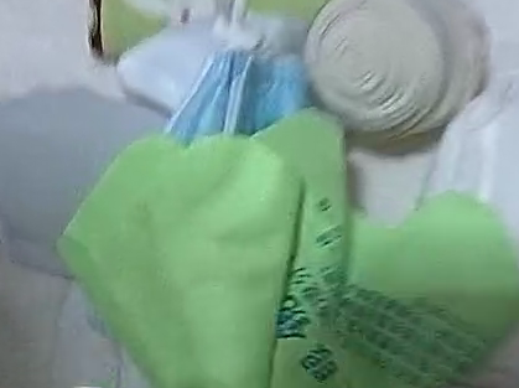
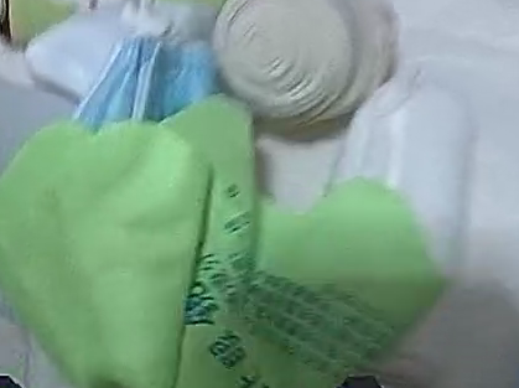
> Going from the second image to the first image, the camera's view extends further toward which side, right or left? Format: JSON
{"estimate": "left"}
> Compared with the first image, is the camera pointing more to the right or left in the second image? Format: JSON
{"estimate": "right"}
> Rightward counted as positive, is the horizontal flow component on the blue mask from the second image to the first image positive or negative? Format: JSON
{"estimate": "positive"}
